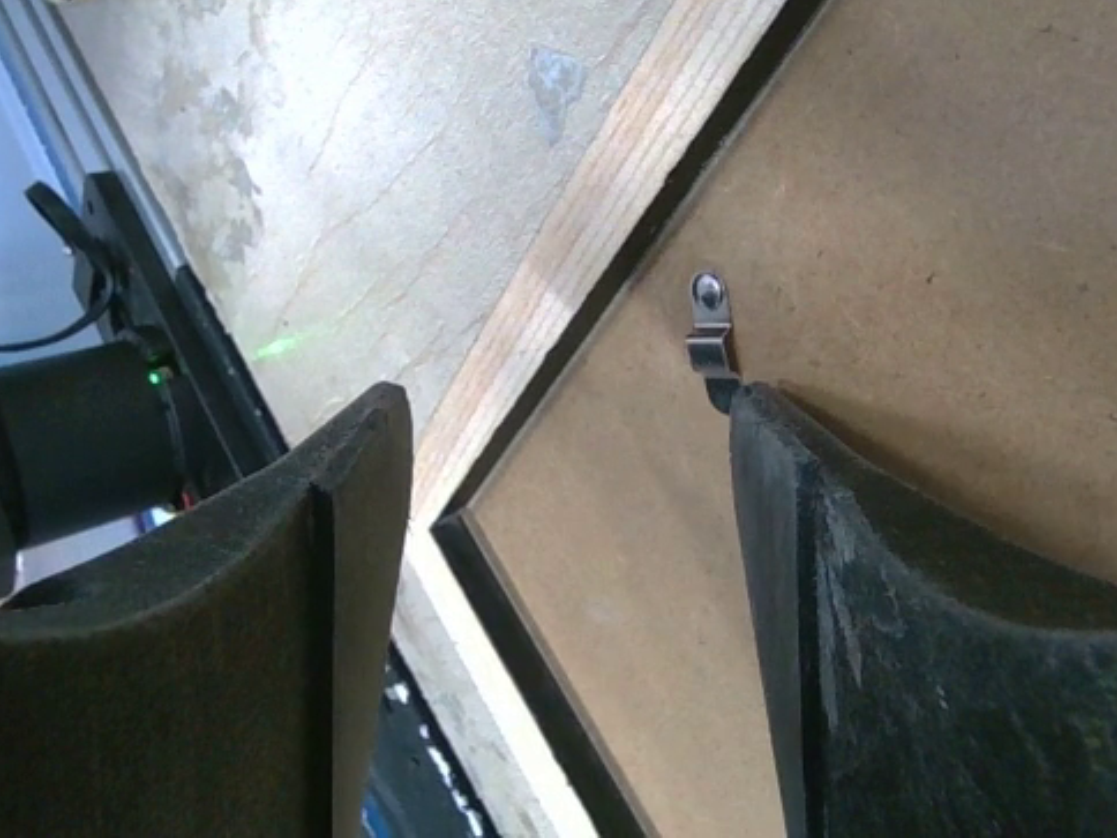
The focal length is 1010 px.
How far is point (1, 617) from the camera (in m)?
0.064
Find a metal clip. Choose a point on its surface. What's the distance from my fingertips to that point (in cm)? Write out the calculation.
Where the fingertips would meet: at (570, 403), depth ≈ 15.0 cm
Metal clip: at (709, 338), depth ≈ 15.7 cm
Forward = object depth − fingertip depth = 15.7 − 15.0 = 0.7 cm
Right of the fingertips ≈ 2.2 cm
Down from the fingertips ≈ -0.9 cm
Total distance = √(forward² + right² + down²) = √(0.7² + 2.2² + (-0.9)²) = 2.5 cm
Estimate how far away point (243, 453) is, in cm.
32.9
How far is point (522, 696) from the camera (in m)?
0.207
